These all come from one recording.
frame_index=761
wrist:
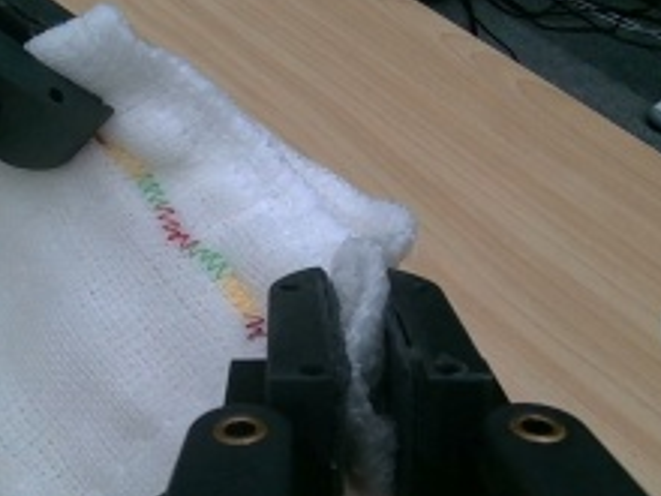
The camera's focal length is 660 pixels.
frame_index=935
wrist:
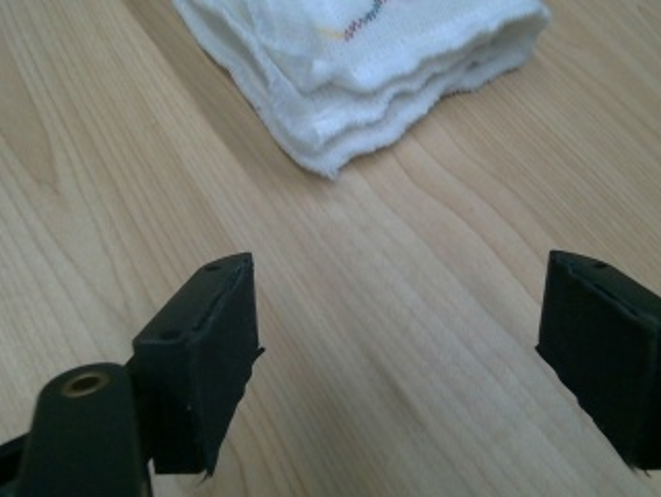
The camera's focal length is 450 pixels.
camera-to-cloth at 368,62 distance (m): 0.16
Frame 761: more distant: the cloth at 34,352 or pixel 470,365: cloth at 34,352
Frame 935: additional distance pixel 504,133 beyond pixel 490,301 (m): 0.03
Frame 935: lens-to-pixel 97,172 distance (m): 0.15
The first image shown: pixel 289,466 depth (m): 0.06
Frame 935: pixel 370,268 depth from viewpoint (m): 0.15
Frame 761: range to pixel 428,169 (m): 0.28
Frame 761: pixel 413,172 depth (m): 0.28
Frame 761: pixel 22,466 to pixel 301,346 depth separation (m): 0.03
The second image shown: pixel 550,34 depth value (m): 0.22
